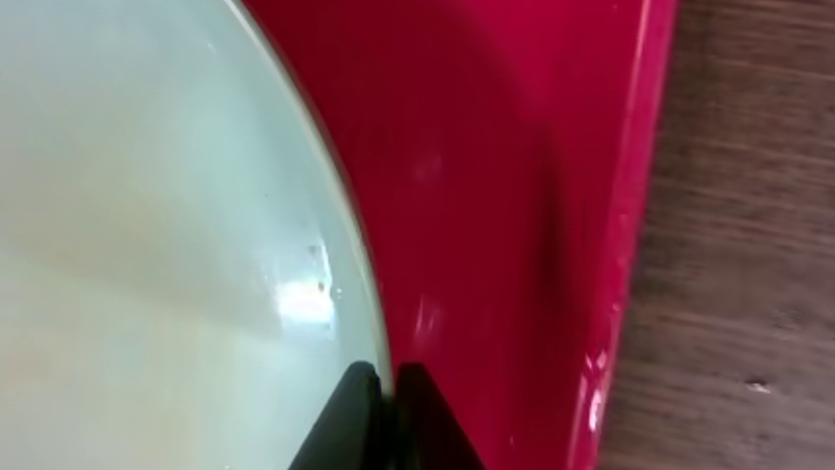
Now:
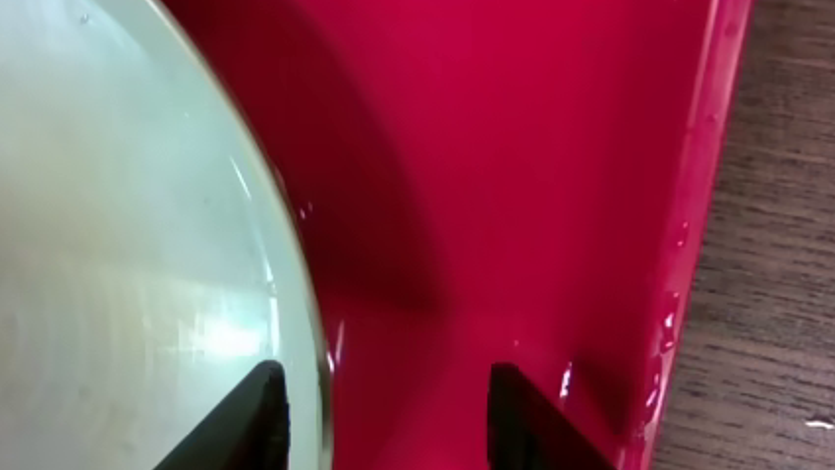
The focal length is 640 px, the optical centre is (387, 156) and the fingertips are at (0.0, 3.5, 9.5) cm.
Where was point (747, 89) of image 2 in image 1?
[684, 86]
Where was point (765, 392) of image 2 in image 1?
[708, 357]
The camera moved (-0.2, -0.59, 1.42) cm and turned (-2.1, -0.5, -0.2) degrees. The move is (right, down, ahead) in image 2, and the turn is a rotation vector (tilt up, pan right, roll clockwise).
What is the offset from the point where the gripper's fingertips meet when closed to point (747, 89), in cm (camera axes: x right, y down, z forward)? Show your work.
In image 1: (684, 86)
Lens distortion: small
With the camera's turn undone = (684, 86) rotated by (2.1, 0.5, 0.2) degrees = (693, 63)
Shift in x = 693 - 747 = -54 px
Pixels from centre = 693 - 387 = 306 px
Depth = (focal length * move right - pixels from centre * move ahead) / shift = (640 * (-0.2) - 306 * 1.42) / (-54) = (-128 - 434.52) / (-54) = -562.52 / (-54) = 10.4 cm
Right of the camera = (x - centre x) * depth / focal length = (747 - 387) * 10.4 / 640 = 5.8 cm
Down from the camera = (y - centre y) * depth / focal length = (89 - 156) * 10.4 / 640 = -1.1 cm
Offset = (right, down, depth) - fingertips = (5.8, -1.1, 10.4) - (0.0, 3.5, 9.5) = (5.8, -4.6, 0.9) cm
Would the fingertips close on that exact spot? no
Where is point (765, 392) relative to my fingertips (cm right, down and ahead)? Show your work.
In image 1: (708, 357)
Lens distortion: small
With the camera's turn undone = (708, 357) rotated by (2.1, 0.5, 0.2) degrees = (711, 333)
Shift in y = 333 - 392 = -59 px
Pixels from centre = 333 - 156 = 177 px
Depth = (focal length * move down - pixels from centre * move ahead) / shift = (640 * (-0.59) - 177 * 1.42) / (-59) = (-377.6 - 251.34) / (-59) = -628.94 / (-59) = 10.7 cm
Right of the camera = (x - centre x) * depth / focal length = (765 - 387) * 10.7 / 640 = 6.3 cm
Down from the camera = (y - centre y) * depth / focal length = (392 - 156) * 10.7 / 640 = 3.9 cm
Offset = (right, down, depth) - fingertips = (6.3, 3.9, 10.7) - (0.0, 3.5, 9.5) = (6.3, 0.4, 1.2) cm
Would the fingertips close on that exact spot? no
